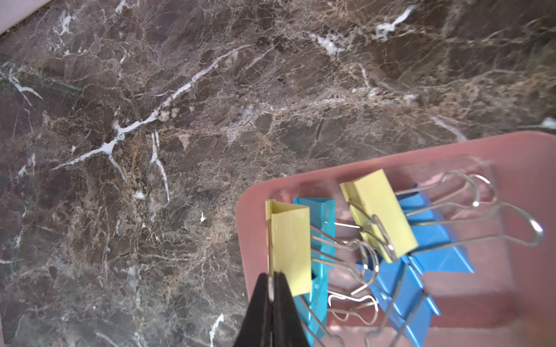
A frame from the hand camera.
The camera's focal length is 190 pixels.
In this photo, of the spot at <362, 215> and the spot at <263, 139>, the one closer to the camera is the spot at <362, 215>.
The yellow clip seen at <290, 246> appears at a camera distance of 4.3 inches.
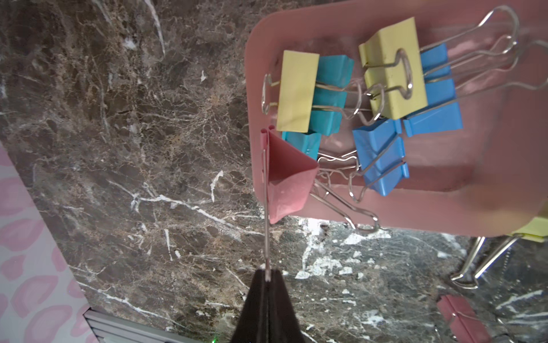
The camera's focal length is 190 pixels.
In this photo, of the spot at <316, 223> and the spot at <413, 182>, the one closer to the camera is the spot at <413, 182>.
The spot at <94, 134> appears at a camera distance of 9.4 inches.
